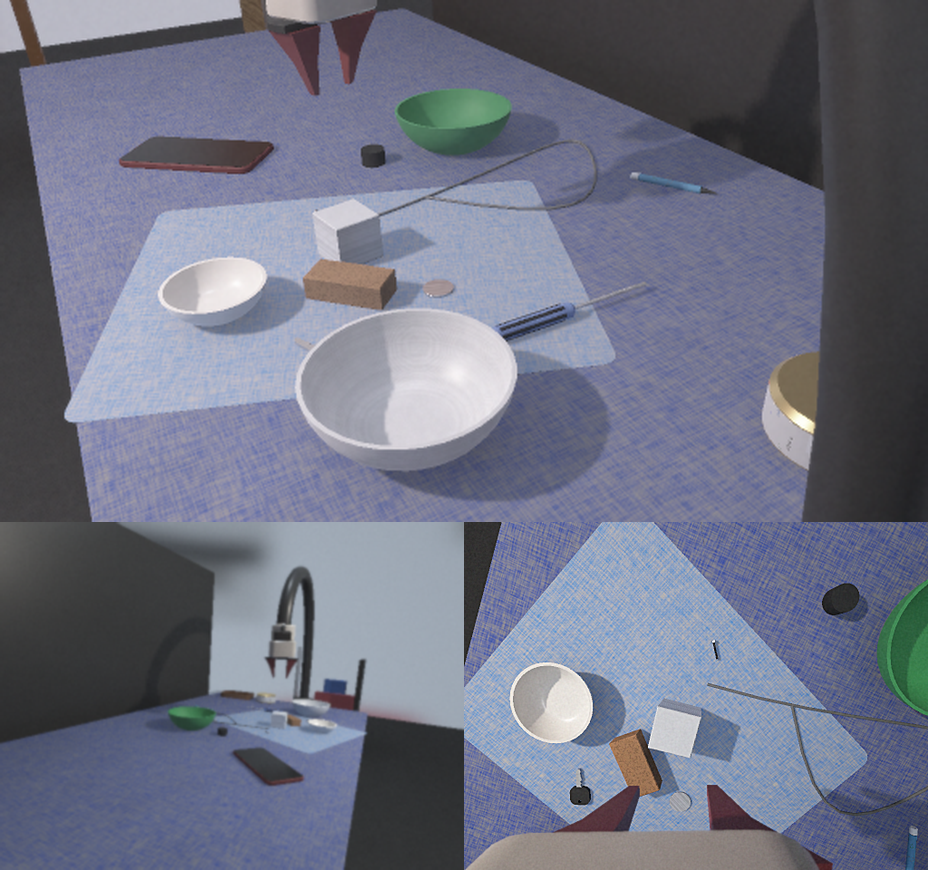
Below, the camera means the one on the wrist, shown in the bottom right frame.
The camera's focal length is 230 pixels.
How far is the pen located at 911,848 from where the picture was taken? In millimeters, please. 278 mm.
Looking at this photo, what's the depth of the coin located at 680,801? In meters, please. 0.273 m.
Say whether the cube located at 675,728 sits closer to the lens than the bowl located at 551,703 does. Yes.
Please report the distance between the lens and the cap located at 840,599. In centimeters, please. 22.0 cm.
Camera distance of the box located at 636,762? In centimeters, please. 24.5 cm.
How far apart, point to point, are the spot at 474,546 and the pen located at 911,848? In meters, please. 1.531 m.
